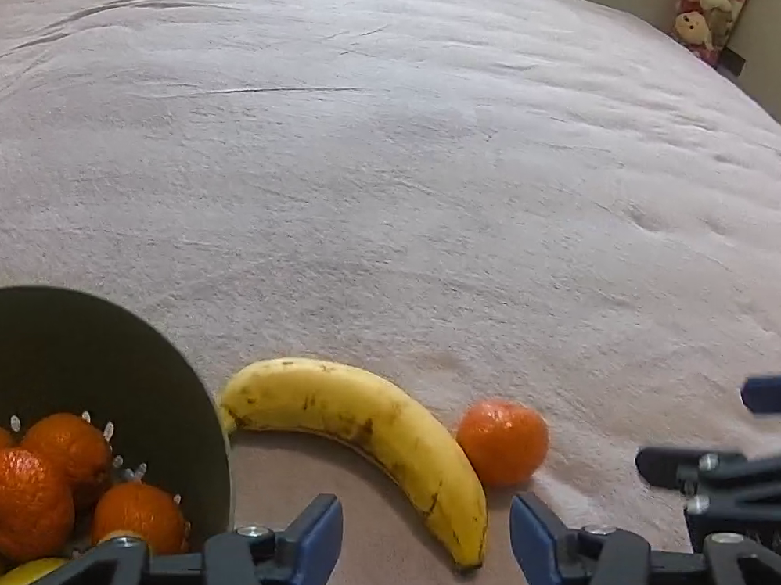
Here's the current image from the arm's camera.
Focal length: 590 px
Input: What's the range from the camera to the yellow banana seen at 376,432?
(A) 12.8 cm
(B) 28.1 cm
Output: (B)
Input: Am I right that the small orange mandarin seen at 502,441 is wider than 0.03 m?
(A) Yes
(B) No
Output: (A)
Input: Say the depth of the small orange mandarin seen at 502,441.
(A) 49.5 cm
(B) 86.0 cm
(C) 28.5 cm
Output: (C)
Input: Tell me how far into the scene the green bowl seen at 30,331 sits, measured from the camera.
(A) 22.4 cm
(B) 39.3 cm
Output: (A)
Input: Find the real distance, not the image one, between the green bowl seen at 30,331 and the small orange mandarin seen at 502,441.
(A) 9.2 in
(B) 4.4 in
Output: (A)
